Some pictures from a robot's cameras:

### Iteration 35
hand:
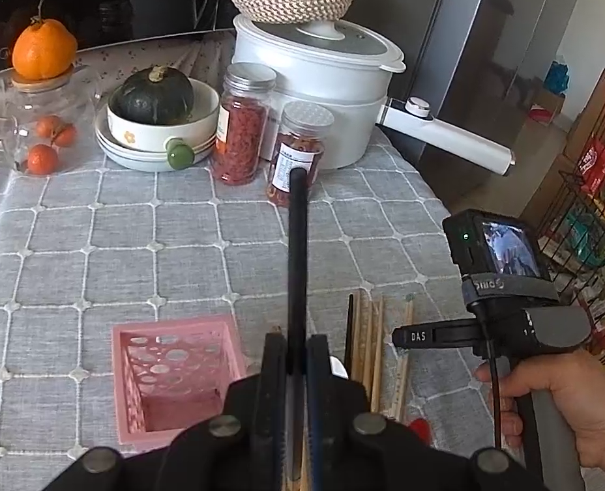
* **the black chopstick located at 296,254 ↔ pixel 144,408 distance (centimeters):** 22.1
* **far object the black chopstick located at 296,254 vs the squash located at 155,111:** squash
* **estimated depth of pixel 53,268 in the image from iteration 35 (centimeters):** 34.3

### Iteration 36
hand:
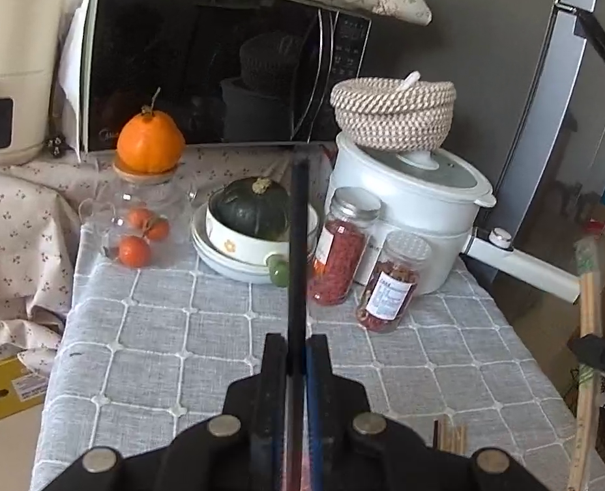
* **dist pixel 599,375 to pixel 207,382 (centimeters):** 33.7
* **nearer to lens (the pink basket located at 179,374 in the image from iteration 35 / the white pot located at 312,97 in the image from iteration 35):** pink basket
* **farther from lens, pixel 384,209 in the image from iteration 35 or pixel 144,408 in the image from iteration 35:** pixel 384,209 in the image from iteration 35

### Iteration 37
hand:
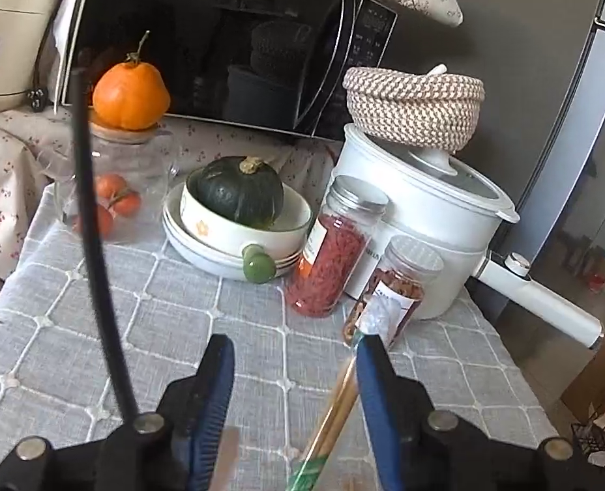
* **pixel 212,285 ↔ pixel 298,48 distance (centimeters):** 34.5
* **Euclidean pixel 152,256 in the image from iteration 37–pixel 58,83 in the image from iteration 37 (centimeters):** 24.3
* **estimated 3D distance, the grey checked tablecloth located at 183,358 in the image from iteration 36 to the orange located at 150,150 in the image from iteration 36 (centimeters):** 22.8

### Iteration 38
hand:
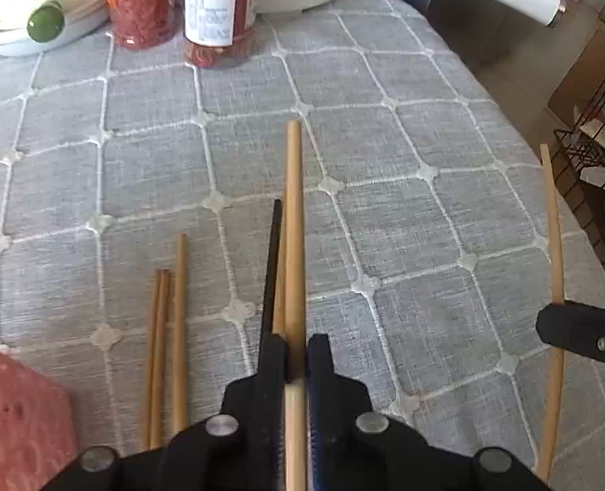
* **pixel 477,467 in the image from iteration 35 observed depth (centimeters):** 6.4
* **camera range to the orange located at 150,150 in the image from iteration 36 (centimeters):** 41.4
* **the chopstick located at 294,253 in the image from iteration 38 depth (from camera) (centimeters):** 14.4
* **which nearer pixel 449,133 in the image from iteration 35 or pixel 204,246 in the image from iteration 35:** pixel 204,246 in the image from iteration 35
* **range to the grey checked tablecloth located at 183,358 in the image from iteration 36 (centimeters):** 38.4
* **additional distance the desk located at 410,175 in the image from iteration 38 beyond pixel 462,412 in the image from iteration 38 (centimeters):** 7.3
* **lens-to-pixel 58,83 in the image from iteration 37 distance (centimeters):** 38.5
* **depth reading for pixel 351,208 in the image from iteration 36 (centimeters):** 44.5
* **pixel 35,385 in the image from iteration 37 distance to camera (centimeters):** 23.0
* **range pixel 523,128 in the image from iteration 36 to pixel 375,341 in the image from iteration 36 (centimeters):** 44.9
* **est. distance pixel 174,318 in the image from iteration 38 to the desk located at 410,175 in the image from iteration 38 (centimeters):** 17.7
